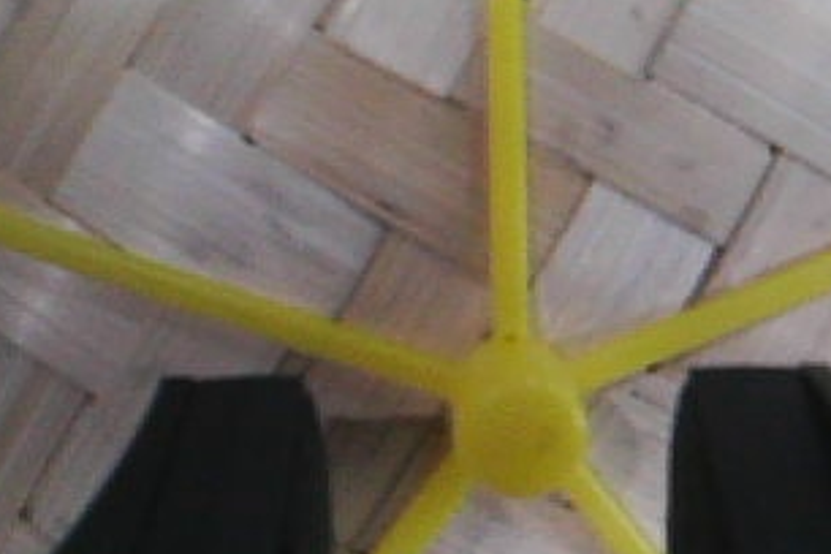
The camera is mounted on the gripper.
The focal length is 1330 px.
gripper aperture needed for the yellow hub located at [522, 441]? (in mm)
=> 14
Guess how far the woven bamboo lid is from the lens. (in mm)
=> 152
